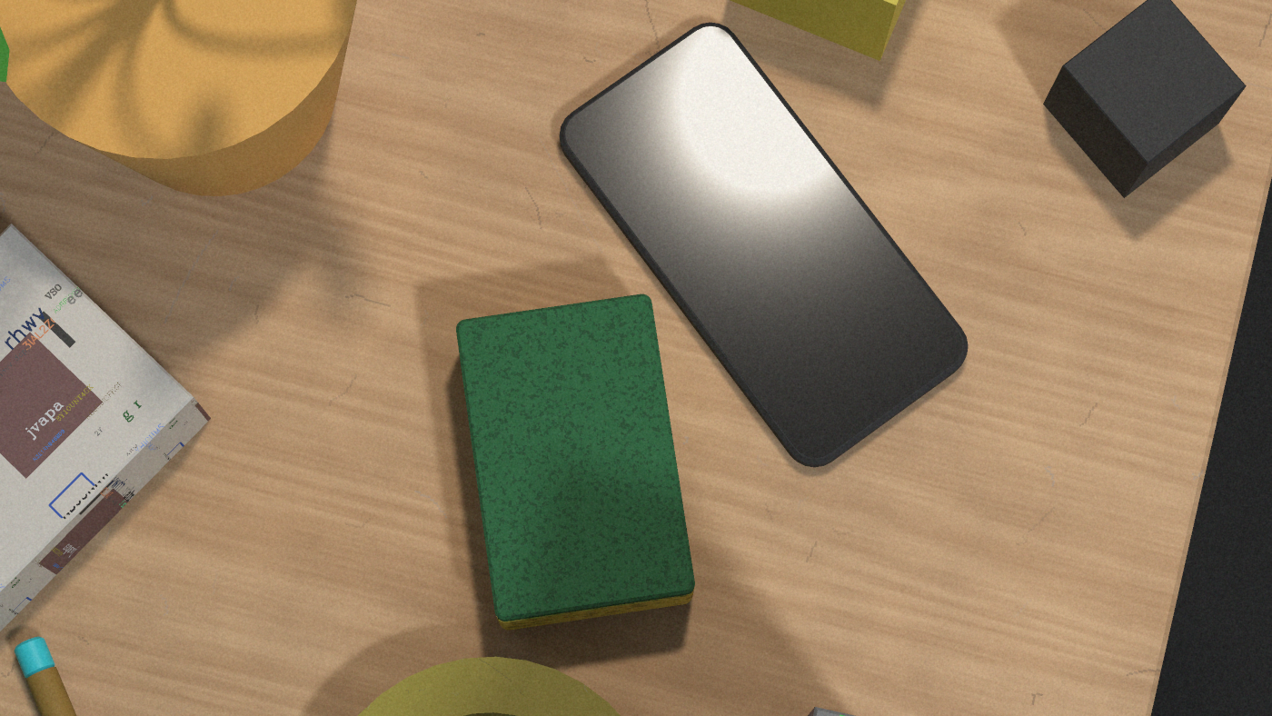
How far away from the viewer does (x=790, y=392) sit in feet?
2.906

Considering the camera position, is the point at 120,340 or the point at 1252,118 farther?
the point at 1252,118

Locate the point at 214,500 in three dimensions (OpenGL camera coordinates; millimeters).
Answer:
(-139, -47, -886)

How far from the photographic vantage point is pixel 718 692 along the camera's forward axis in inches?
34.38

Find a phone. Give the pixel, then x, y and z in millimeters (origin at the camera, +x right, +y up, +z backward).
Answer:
[763, 243], at (43, 38, -896)

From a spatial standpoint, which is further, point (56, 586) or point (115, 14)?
point (56, 586)

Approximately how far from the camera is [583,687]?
0.850 m

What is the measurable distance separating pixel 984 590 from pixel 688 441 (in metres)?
0.109

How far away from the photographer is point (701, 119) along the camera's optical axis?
90.5 centimetres

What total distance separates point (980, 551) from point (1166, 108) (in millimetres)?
156

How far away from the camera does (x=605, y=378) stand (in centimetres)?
86.2

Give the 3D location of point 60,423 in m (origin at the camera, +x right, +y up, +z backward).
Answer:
(-0.182, -0.021, -0.852)

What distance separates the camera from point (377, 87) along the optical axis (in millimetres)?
916

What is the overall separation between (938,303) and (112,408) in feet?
0.890

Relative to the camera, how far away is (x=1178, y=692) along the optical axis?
1673 millimetres

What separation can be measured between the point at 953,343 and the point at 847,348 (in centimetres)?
3.5

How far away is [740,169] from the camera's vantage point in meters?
0.901

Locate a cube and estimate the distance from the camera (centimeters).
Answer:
(1143, 94), 87.2 centimeters
